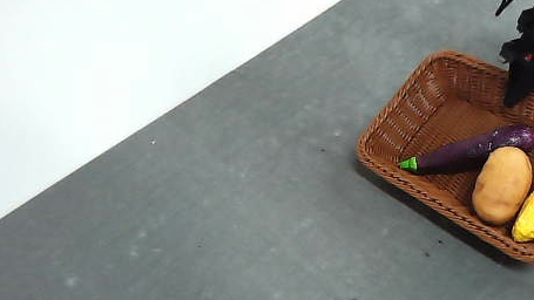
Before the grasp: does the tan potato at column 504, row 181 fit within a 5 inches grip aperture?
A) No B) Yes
B)
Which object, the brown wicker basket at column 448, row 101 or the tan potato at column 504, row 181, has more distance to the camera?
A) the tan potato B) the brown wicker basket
B)
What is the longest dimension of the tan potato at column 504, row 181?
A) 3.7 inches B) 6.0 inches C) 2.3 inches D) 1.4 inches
A)
